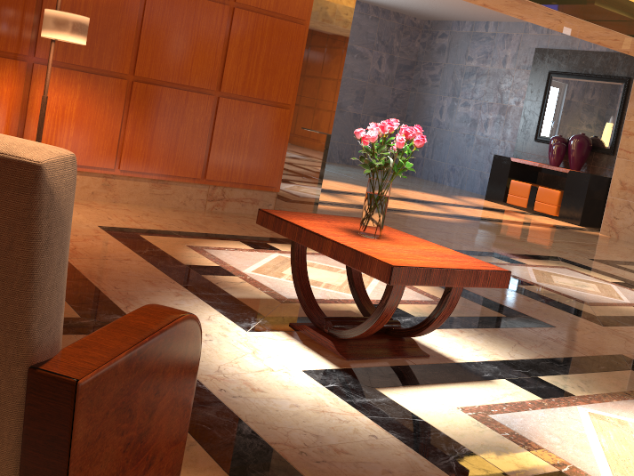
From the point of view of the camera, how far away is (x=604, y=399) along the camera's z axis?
378 cm

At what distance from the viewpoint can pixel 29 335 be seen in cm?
143

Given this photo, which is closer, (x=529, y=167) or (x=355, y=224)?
(x=355, y=224)

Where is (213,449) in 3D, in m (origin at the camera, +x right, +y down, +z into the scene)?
(-0.32, 0.67, 2.54)

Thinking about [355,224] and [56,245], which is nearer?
[56,245]

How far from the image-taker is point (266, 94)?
7.27 m

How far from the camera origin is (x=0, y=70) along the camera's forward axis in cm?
602

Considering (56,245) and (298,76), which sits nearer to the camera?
(56,245)

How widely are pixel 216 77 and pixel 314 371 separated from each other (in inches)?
163

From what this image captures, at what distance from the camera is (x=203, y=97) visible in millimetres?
6948

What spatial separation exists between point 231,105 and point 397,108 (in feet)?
35.8

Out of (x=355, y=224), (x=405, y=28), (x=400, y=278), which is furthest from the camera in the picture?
(x=405, y=28)

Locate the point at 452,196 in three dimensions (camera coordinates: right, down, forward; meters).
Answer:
(2.42, -0.75, 13.98)

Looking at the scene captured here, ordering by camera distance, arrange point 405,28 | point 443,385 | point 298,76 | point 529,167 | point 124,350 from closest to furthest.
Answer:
point 124,350 → point 443,385 → point 298,76 → point 529,167 → point 405,28

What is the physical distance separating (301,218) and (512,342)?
1457mm

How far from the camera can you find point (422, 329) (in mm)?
3833

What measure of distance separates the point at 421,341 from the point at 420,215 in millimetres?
5903

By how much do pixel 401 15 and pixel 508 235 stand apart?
8.82 m

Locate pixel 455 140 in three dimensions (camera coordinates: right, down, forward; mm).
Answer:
(2912, -2052, 16350)

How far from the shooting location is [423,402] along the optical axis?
130 inches

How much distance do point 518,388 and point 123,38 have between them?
4405mm

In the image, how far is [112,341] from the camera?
160cm

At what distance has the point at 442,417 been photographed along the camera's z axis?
3.16m
